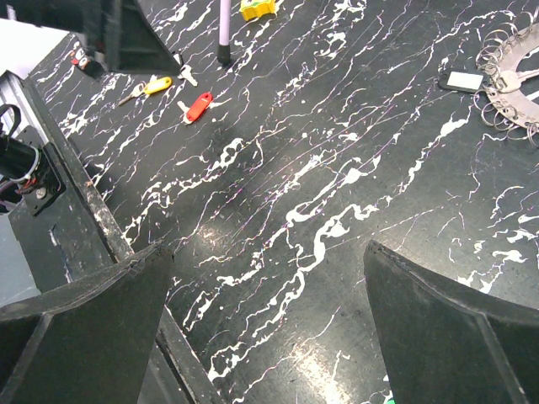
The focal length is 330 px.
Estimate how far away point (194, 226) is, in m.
0.406
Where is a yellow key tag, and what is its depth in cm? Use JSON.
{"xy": [156, 86], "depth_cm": 51.7}
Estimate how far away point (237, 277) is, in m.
0.363
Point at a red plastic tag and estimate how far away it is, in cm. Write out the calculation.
Location: (200, 104)
Opposite edges: (188, 120), (210, 93)
Size in the image = √((210 − 188)² + (120 − 93)²) = 35 px
Real size ≈ 5.0 cm
Depth = focal length × real size / size in the image = 330 × 5.0 / 35 = 47.1 cm
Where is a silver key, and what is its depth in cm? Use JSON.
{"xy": [139, 90], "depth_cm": 53.3}
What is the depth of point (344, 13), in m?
0.436
